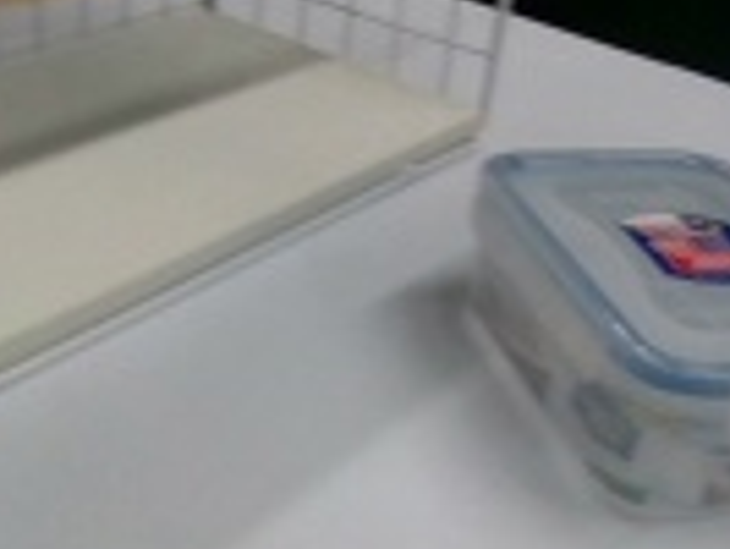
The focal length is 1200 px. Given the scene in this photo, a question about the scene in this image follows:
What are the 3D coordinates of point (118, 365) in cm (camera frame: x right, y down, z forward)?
(-7.0, 2.6, 33.5)

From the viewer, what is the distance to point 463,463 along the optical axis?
31.9 cm

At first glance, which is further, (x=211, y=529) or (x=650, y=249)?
(x=650, y=249)

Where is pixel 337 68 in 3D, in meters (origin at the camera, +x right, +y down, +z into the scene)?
(-0.013, -0.089, 0.521)

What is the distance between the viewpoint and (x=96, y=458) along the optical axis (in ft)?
0.98

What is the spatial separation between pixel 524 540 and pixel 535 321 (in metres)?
0.07

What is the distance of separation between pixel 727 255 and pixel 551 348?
5.5cm

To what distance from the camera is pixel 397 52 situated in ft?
1.90

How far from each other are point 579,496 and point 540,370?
1.51 inches

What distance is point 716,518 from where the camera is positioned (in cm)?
31.3

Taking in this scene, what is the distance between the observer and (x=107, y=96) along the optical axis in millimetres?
464

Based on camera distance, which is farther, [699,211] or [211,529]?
[699,211]

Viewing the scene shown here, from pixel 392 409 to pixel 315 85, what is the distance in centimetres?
20.4

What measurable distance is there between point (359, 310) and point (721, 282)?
113 mm

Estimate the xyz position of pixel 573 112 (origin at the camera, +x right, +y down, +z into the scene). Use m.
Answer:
(0.094, -0.073, 0.553)

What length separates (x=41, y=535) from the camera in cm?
27.3

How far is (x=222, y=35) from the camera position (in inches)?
21.24

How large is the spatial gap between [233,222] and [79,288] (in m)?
0.06

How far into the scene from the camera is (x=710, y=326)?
29.8 cm

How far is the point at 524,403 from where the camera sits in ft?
1.14
